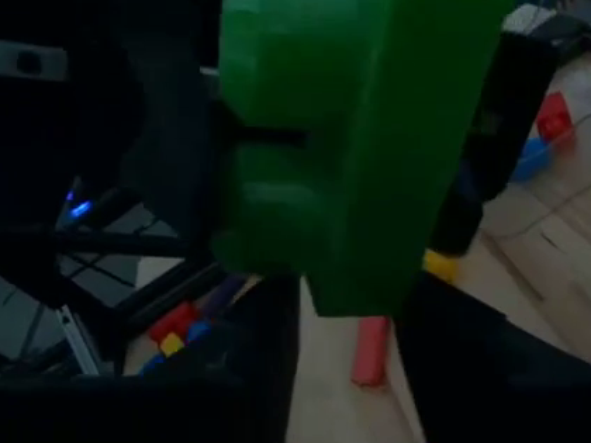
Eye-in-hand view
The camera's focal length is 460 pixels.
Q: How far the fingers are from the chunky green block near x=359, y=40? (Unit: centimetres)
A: Distance is 5.7 cm.
